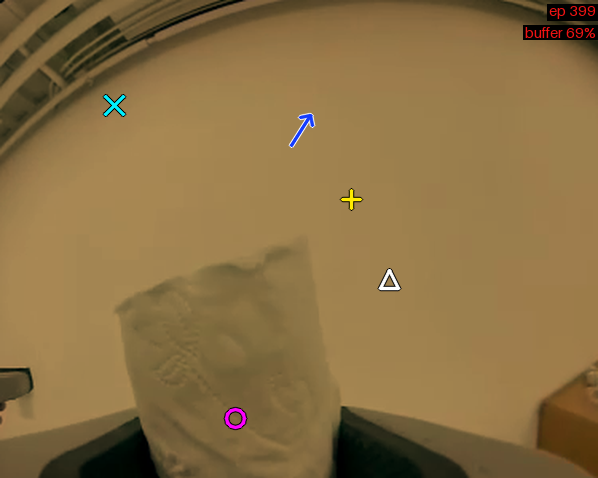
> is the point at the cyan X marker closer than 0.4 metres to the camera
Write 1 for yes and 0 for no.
0
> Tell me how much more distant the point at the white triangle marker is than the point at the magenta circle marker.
about 0.603 metres
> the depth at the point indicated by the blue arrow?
about 0.830 metres
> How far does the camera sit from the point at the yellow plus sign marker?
about 0.732 metres
